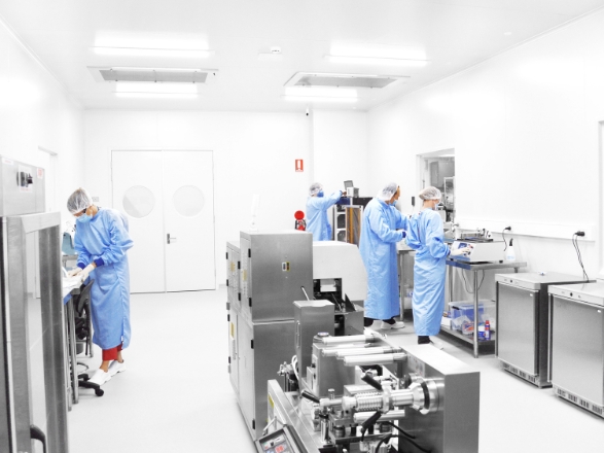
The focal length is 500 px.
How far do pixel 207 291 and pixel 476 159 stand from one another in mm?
4137

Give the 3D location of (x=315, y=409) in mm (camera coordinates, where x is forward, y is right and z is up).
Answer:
(1419, 38, -517)

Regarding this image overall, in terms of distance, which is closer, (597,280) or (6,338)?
(6,338)

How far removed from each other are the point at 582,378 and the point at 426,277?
1401 millimetres

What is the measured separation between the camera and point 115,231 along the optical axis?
366 cm

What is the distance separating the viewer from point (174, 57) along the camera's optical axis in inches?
176

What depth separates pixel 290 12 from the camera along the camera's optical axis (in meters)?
3.51

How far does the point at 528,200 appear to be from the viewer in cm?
427

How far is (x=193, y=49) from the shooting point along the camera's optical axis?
4.30 meters

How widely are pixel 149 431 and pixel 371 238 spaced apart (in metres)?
2.67

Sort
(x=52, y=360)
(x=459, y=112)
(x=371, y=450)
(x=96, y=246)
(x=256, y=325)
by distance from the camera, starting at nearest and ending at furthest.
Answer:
(x=371, y=450) → (x=52, y=360) → (x=256, y=325) → (x=96, y=246) → (x=459, y=112)

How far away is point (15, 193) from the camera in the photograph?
1.51 m

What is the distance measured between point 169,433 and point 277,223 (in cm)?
480

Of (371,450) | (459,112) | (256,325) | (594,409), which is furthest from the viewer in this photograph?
(459,112)

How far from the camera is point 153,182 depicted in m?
7.07

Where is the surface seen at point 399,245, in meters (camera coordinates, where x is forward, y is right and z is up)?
(5.21, 1.01, -0.20)

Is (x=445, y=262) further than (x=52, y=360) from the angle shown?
Yes

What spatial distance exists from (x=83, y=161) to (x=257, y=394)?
5.33 m

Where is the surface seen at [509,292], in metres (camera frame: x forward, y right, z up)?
(3.80, 1.56, -0.50)

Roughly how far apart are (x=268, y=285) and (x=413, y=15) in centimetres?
231

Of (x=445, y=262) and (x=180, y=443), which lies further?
(x=445, y=262)

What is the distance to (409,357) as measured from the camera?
1.32 metres

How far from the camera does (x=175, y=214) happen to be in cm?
715
